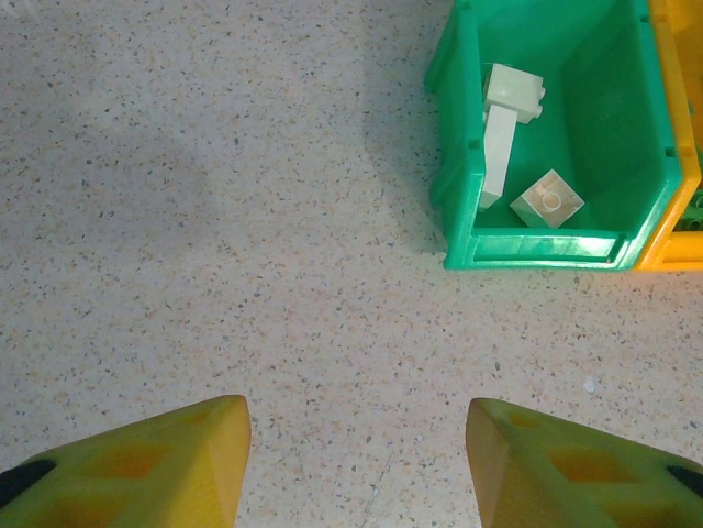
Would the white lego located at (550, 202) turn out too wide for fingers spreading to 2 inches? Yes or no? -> No
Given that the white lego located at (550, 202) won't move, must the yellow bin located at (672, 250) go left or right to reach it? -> Left
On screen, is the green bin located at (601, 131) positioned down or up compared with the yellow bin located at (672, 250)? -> Up
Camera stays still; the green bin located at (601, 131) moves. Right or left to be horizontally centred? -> Left
